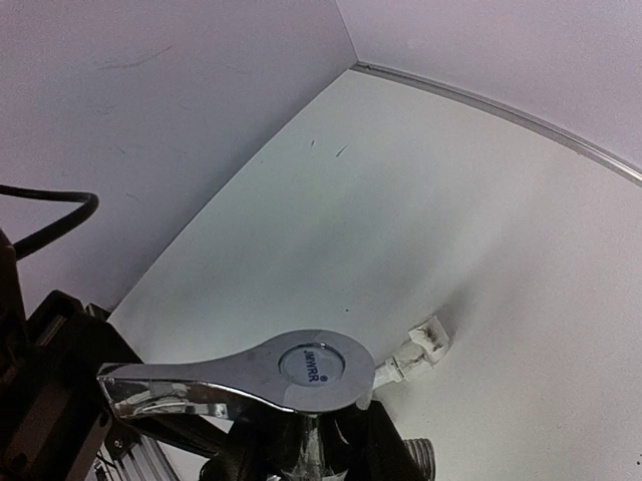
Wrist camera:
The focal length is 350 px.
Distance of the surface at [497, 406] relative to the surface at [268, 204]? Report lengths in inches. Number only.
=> 16.8
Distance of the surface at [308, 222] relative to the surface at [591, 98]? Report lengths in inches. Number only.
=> 17.9
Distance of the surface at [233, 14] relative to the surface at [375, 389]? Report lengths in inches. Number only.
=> 22.9
